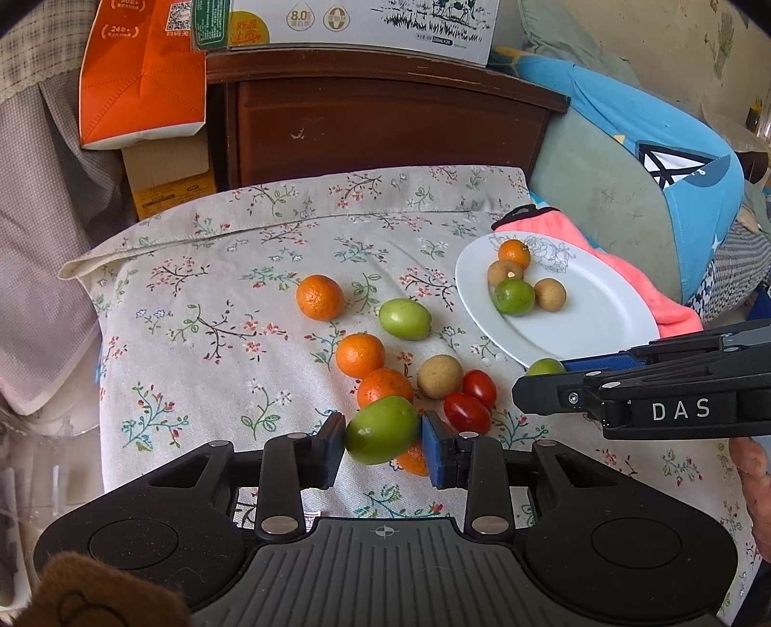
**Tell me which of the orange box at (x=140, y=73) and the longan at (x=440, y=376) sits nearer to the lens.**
The longan

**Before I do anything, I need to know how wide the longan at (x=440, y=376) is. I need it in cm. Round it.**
3 cm

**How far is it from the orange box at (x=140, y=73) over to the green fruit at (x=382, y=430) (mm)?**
469 mm

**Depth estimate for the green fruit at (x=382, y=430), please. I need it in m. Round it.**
0.14 m

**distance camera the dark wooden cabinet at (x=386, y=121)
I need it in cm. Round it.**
36 cm

